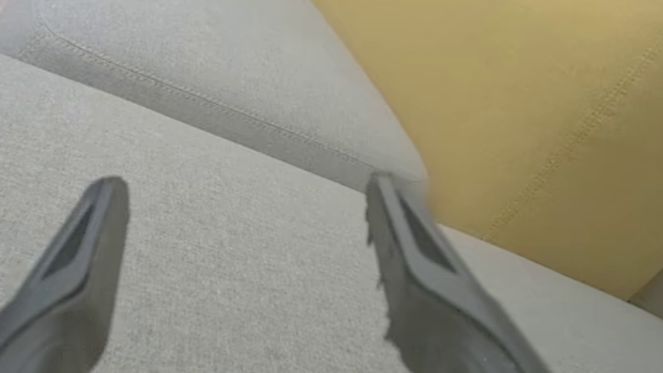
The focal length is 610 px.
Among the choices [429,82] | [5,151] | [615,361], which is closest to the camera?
[5,151]

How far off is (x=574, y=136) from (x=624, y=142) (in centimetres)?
5.4

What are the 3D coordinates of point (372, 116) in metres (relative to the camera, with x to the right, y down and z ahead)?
(0.053, -0.094, 0.817)

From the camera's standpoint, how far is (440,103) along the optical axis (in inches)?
36.43

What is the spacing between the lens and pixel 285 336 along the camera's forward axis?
1.016ft

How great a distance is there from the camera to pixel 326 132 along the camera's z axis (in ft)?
2.32

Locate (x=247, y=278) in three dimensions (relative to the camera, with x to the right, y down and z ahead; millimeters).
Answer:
(-46, 50, 330)

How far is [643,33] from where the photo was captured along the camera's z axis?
2.351ft

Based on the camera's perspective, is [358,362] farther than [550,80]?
No

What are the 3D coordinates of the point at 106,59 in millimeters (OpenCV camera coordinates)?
(-223, -126, 573)

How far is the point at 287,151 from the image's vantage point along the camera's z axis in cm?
67.6

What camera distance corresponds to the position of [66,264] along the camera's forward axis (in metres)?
0.08

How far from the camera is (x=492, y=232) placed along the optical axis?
0.80 metres

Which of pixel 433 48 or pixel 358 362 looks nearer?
pixel 358 362

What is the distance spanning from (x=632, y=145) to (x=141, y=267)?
635mm

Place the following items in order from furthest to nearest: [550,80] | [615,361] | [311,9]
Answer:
[311,9]
[550,80]
[615,361]

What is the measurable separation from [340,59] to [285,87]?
263mm

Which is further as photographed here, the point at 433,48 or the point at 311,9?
the point at 311,9

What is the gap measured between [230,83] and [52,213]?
0.39 meters

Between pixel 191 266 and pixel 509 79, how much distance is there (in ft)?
2.05

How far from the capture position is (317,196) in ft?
1.56

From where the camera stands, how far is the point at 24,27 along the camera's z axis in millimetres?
565

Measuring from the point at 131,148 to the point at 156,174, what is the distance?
2.9 centimetres
